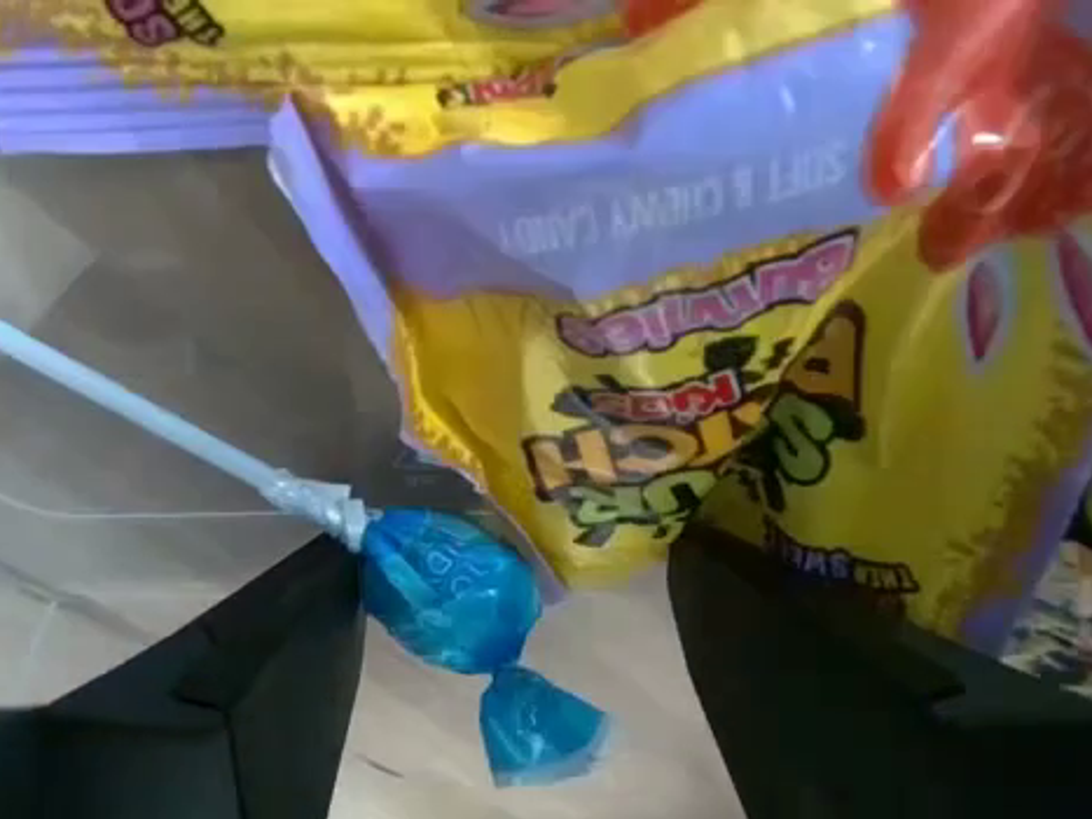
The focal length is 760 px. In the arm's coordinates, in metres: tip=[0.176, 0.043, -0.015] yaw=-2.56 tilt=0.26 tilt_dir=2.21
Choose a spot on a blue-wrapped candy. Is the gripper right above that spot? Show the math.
Blue-wrapped candy: pixel (450, 583)
Going straight down, the gripper lands at: (531, 550)
Gap right in the image: about -0.011 m
Gap up in the image: about 0.006 m, after correcting for the viewing angle (in raw pixels, the point is below the landing spot)
Image right, in the arm's axes = (cos(yaw), sin(yaw)) = (cos(-2.56), sin(-2.56)) = (-0.836, -0.549)
Image up, in the arm's axes = (-sin(yaw), cos(yaw)) = (0.549, -0.836)
Move = gap right * image right + gap up * image up = -0.011 * (-0.836, -0.549) + 0.006 * (0.549, -0.836) = (0.012, 0.001) m
Target = tip + move = (0.176, 0.043) + (0.012, 0.001) = (0.188, 0.044) m
Distance to move = sqrt(0.012^2 + 0.001^2) = 0.012 m
Lined up (within 0.02 m)? 0.012 < 0.02, so yes
